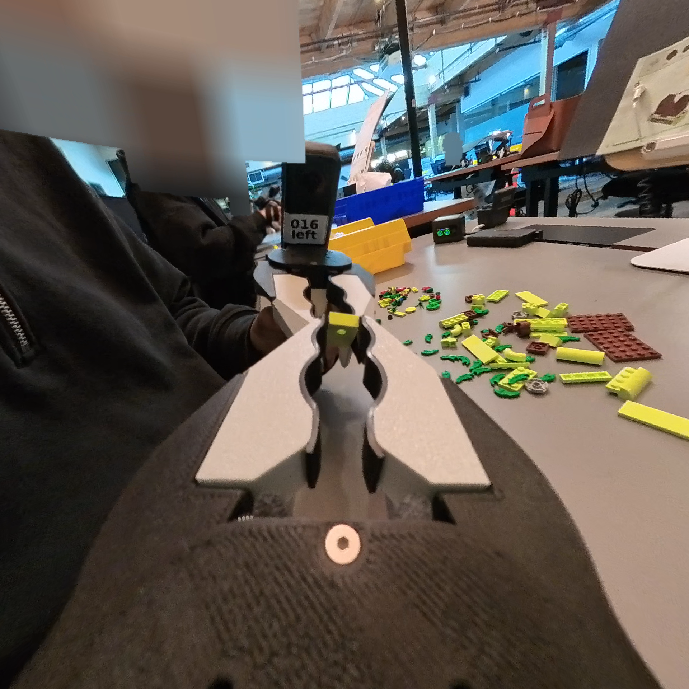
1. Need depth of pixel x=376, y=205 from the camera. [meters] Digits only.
0.929
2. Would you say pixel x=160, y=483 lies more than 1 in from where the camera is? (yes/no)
yes
